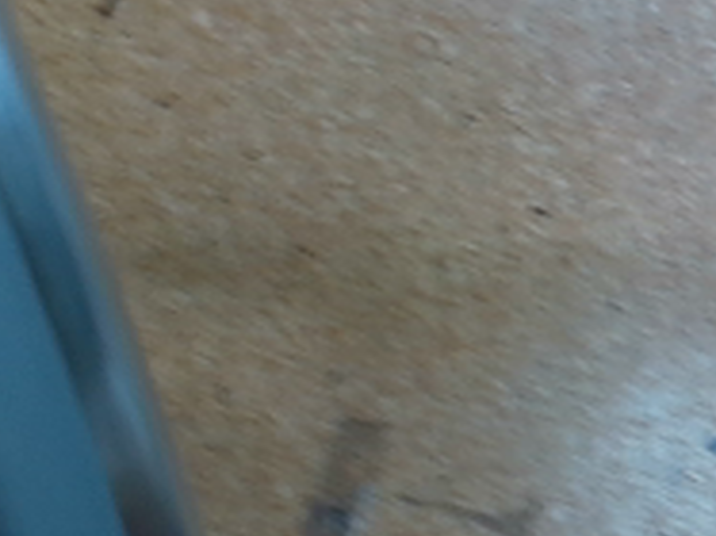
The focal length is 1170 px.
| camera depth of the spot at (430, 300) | 0.240 m. |
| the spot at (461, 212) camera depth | 0.236 m. |
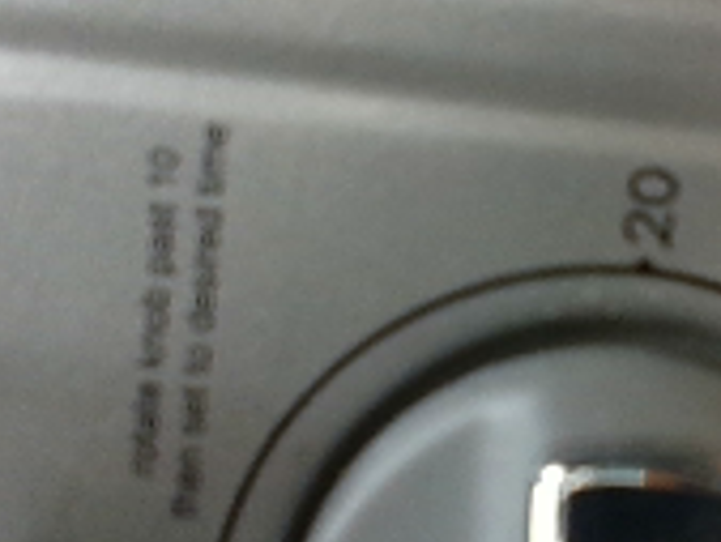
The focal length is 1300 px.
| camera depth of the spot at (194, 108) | 0.070 m. |
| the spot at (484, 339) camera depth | 0.070 m. |
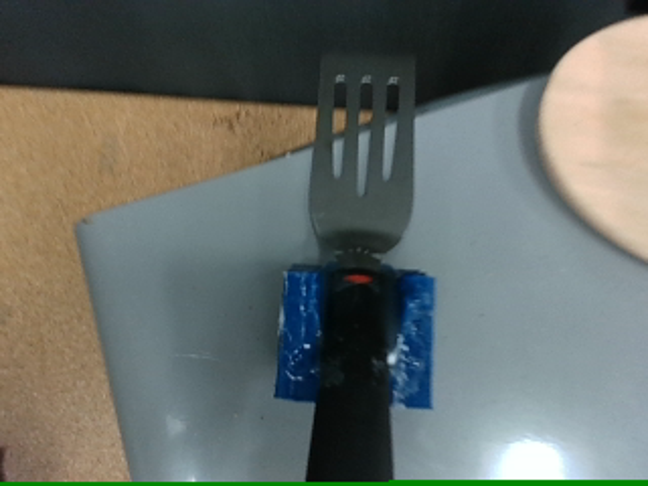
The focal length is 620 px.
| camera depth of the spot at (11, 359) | 0.481 m. |
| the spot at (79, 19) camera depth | 0.454 m. |
